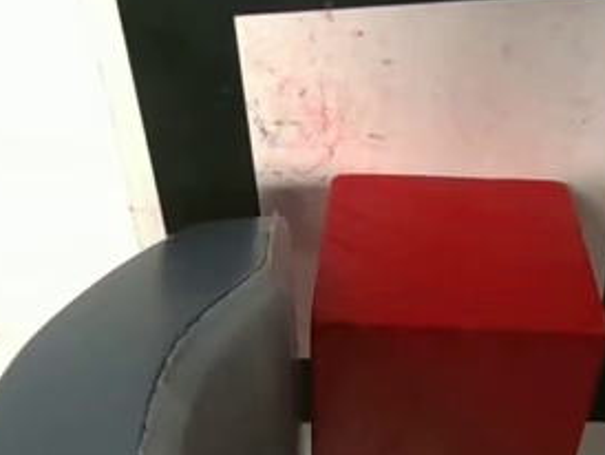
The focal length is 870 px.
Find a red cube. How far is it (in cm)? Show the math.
Location: (458, 327)
Endpoints: (313, 343), (604, 354)
Span in pixels = sqrt((604 - 313)^2 + (354 - 343)^2) = 291 px
Physical span ≈ 3.8 cm
Depth = focal length * physical span / span in pixels = 870 * 3.8 / 291 = 11.4 cm
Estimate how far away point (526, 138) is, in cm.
14.0
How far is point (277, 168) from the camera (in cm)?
14.9
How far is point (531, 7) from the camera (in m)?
0.13
